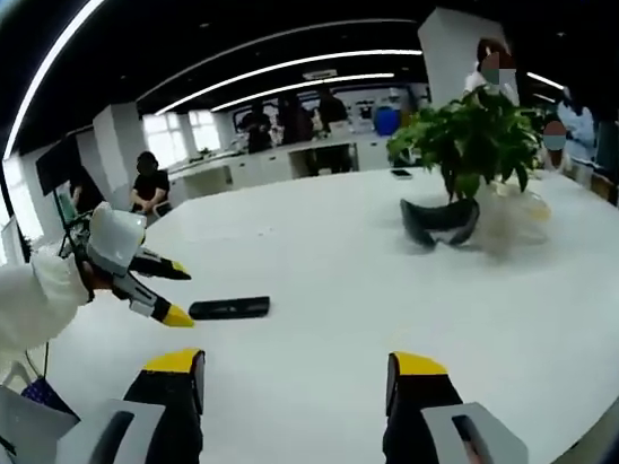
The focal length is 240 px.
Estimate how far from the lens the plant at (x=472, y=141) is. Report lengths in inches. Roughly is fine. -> It's 14 in away.
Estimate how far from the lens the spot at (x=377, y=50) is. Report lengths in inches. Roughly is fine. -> It's 126 in away.
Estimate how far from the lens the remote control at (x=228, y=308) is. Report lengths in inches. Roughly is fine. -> It's 14 in away.
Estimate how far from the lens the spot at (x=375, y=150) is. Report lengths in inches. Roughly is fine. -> It's 95 in away.
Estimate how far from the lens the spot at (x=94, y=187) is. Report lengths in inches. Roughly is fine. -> It's 68 in away.
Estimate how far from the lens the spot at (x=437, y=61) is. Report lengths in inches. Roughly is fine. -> It's 77 in away.
